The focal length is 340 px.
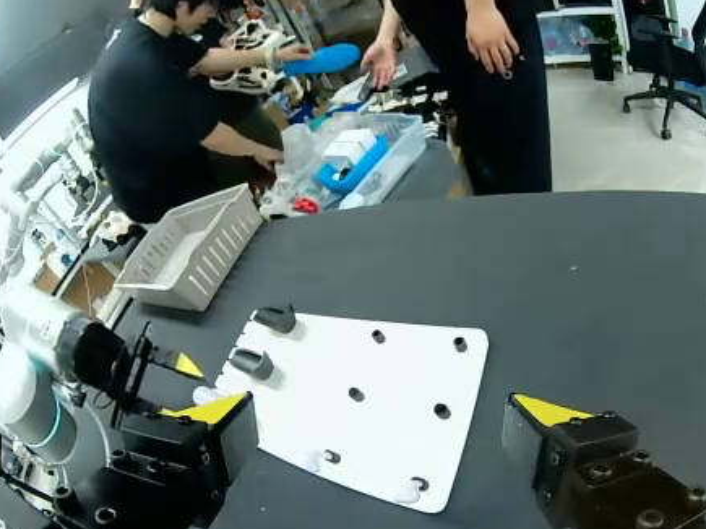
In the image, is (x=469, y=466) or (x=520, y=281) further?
(x=520, y=281)

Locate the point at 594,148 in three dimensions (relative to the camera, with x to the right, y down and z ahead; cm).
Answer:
(128.6, -64.3, 143.3)

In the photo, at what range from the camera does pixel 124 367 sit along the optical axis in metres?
0.312

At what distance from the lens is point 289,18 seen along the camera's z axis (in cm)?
273.0

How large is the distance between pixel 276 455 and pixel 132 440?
261mm

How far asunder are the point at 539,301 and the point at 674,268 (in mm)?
148

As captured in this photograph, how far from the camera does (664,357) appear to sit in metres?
0.179

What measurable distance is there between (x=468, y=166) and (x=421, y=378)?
87.1 centimetres

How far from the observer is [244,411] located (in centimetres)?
9.6

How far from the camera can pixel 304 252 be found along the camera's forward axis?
0.499m

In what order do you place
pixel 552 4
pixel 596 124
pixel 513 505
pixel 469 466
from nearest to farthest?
pixel 513 505 < pixel 469 466 < pixel 596 124 < pixel 552 4

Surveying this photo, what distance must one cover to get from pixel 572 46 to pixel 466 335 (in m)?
2.956

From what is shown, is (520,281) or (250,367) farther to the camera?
(250,367)

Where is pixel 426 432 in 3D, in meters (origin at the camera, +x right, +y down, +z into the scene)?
(0.055, 0.131, 0.239)

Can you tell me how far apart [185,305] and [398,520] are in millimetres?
469

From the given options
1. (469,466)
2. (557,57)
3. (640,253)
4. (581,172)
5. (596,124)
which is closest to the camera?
(469,466)

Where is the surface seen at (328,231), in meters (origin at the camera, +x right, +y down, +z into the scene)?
(-0.036, -0.049, 0.506)

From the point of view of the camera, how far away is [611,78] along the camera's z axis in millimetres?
1773

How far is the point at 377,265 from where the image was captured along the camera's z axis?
40.7cm

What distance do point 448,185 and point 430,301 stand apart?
0.579 m

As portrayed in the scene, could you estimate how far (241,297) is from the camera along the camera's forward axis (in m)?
0.497

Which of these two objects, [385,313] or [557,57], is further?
[557,57]

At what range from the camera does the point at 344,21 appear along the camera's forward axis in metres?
4.282
